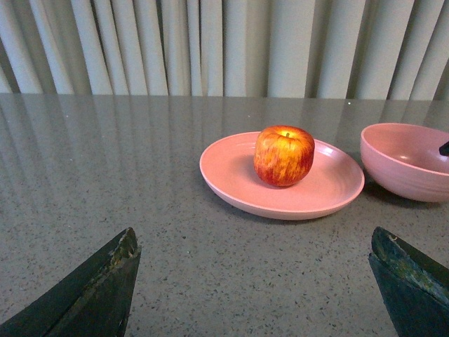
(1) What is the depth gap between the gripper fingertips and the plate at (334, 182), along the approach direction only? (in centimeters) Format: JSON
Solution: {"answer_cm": 21.2}
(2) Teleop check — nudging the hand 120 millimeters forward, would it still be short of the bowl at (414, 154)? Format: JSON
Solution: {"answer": true}
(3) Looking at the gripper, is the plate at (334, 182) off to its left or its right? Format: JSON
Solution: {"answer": "right"}
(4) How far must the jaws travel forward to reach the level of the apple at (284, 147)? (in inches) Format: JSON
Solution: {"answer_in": 7.6}
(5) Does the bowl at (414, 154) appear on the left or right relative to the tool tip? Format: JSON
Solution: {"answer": "right"}
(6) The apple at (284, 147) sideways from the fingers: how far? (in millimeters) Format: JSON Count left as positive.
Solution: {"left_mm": -55}
